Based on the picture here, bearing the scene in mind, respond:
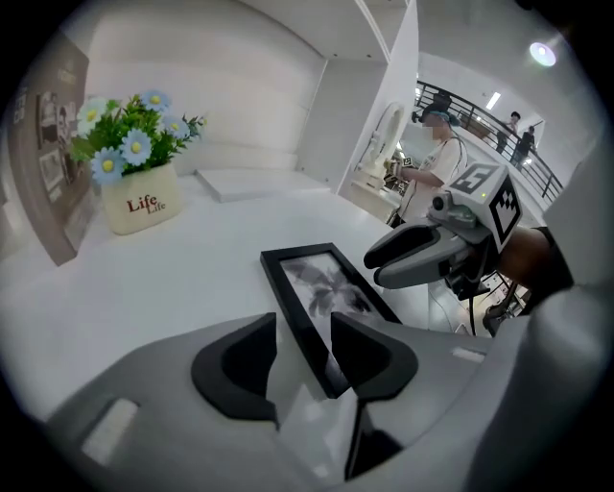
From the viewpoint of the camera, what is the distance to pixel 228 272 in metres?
0.144

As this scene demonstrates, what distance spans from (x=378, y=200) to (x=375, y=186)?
0.179m

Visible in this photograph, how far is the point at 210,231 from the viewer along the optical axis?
0.182 metres

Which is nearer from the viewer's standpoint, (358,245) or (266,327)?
(266,327)

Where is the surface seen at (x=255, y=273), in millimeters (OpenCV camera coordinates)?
(-58, 32, 155)

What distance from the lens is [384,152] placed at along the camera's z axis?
1.393 meters

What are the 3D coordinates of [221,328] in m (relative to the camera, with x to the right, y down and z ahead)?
(-0.046, 0.045, 0.065)

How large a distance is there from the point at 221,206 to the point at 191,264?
0.143 metres

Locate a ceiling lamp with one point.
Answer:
(542, 53)

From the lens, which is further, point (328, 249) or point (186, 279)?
point (328, 249)

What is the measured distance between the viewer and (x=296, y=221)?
27.2cm

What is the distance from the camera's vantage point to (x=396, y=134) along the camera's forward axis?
125.3cm

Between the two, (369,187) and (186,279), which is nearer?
(186,279)

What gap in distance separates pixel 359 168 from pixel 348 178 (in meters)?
0.186

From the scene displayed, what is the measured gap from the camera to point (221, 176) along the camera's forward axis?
314mm

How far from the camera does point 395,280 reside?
132 mm

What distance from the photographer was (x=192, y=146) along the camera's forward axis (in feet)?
0.906

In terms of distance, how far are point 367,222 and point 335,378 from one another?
14.95 inches
